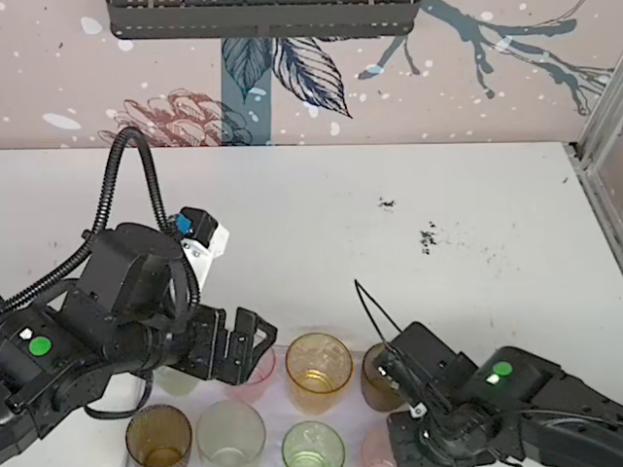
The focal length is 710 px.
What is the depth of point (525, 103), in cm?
119.9
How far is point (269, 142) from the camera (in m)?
1.251
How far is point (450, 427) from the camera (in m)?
0.605
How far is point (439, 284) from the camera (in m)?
1.075
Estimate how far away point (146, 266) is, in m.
0.537
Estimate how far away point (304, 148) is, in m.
1.252
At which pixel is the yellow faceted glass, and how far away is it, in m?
(315, 369), 0.941 m
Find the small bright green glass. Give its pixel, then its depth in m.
(313, 452), 0.874 m
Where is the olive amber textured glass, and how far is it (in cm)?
(159, 441), 85.4 cm
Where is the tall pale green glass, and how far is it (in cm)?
(229, 433), 81.6 cm
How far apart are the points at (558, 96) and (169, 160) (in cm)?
67.1
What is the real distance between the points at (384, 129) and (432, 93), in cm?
10.2
